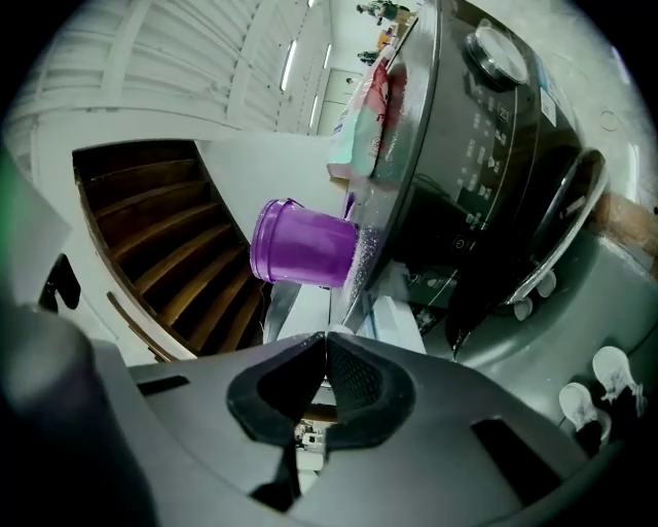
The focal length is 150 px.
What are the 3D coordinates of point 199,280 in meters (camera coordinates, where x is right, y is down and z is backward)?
(-1.065, 0.189, -1.068)

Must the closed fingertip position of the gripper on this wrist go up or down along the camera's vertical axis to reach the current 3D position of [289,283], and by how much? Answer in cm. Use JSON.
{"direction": "down", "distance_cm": 5.8}

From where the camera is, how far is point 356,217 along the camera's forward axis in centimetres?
29.6

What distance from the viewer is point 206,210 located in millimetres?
1247

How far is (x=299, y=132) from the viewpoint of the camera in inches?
149.83

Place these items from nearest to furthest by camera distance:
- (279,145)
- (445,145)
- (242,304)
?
(445,145), (279,145), (242,304)

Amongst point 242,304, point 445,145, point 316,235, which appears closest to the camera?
point 445,145

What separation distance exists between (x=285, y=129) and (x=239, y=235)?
3441mm

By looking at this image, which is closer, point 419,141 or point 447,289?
point 419,141

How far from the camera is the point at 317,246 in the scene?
245 millimetres

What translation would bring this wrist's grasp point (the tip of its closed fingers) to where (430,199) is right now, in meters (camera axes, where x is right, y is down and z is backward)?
(0.092, -0.102, -0.005)

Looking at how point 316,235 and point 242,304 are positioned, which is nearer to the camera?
point 316,235

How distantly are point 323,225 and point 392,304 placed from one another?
6.23 inches

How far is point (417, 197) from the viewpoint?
0.113 metres

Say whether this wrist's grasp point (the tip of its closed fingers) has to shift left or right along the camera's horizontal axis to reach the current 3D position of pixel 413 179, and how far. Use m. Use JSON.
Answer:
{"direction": "right", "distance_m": 0.075}

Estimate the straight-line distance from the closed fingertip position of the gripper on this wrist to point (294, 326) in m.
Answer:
0.471

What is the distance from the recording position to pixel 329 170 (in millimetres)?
262

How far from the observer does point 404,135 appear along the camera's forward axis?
11.3cm

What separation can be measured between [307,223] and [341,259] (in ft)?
0.264

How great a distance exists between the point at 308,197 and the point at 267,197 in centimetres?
43.3

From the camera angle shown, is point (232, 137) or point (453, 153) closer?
point (453, 153)

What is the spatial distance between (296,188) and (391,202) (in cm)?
156.3

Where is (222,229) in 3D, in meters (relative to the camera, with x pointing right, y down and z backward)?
(-1.091, -0.297, -1.411)

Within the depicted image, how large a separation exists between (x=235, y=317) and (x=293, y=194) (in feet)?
4.521

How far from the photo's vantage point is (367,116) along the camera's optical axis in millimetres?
179

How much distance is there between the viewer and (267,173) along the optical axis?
141.0cm

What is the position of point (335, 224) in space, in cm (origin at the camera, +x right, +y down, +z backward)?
(1.3, -5.6, -26.1)
